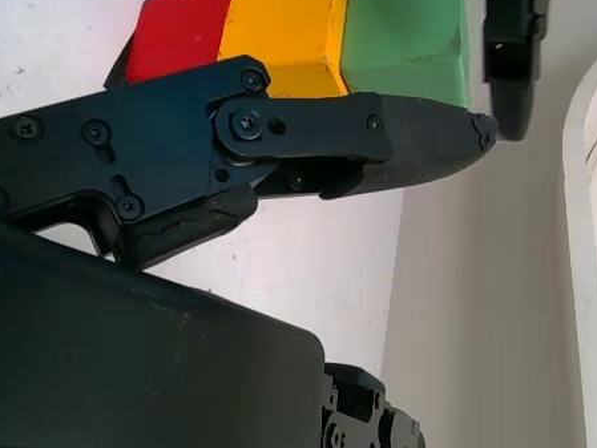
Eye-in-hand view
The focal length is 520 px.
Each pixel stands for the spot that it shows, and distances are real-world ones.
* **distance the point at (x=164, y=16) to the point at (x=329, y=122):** 18cm
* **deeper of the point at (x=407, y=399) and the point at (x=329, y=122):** the point at (x=407, y=399)
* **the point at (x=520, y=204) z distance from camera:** 103cm
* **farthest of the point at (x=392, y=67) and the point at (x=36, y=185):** the point at (x=392, y=67)
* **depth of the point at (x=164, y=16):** 24cm
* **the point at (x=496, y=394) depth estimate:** 85cm
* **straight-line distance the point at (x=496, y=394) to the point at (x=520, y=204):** 38cm
